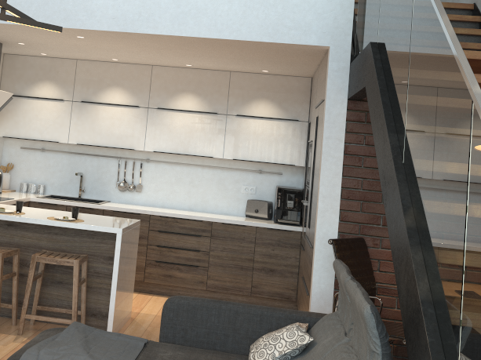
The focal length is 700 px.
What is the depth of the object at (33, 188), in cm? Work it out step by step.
Edges: (19, 187), (44, 190)
Physical size ≈ 29.1 cm
Size in pixels = sqrt((44 - 19)^2 + (190 - 187)^2) = 25 px
Depth = focal length * physical size / size in pixels = 700 * 29.1 / 25 = 814.8 cm
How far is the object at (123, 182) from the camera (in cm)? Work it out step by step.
Edges: (126, 159), (126, 190)
Physical size ≈ 35.1 cm
Size in pixels = 190 - 159 = 31 px
Depth = focal length * physical size / size in pixels = 700 * 35.1 / 31 = 792.6 cm
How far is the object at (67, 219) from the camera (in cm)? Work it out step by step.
Edges: (47, 217), (83, 220)
Physical size ≈ 29.6 cm
Size in pixels = sqrt((83 - 47)^2 + (220 - 217)^2) = 36 px
Depth = focal length * physical size / size in pixels = 700 * 29.6 / 36 = 575.6 cm
